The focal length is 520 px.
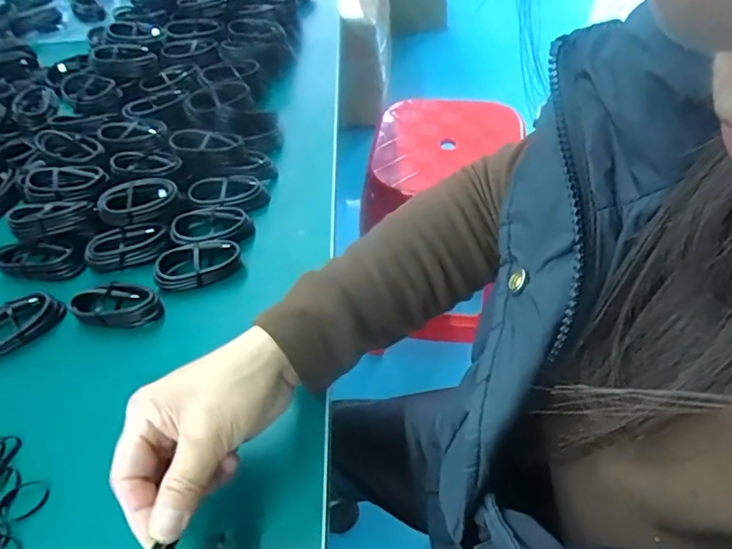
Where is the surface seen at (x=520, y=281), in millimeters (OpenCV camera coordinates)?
(64, 3, 216)

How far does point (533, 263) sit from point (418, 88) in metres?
1.774

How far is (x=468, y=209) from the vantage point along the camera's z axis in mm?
373

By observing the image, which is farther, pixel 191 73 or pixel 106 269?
pixel 191 73

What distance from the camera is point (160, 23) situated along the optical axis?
2.134ft

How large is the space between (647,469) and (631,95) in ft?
0.431

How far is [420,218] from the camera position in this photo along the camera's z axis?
1.235ft

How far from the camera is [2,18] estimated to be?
2.381ft

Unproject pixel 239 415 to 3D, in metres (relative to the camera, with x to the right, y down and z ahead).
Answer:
(-0.069, 0.077, 0.286)

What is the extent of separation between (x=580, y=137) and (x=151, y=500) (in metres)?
0.275

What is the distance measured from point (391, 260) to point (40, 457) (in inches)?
11.48

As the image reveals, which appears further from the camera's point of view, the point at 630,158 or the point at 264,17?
the point at 264,17

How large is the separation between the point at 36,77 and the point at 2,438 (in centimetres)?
48.1

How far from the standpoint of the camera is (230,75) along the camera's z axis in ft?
1.986

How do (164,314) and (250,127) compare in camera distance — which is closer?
(164,314)

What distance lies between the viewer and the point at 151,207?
0.488 meters

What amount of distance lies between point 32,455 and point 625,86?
1.428ft

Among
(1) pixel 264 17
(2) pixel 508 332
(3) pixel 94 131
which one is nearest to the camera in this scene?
(2) pixel 508 332

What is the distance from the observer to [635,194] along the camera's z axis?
19.0cm

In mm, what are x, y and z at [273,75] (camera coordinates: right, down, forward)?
(-117, -252, 665)

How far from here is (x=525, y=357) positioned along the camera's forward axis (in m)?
0.200

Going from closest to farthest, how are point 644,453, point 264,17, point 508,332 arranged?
point 644,453, point 508,332, point 264,17

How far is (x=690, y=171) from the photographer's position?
171 millimetres
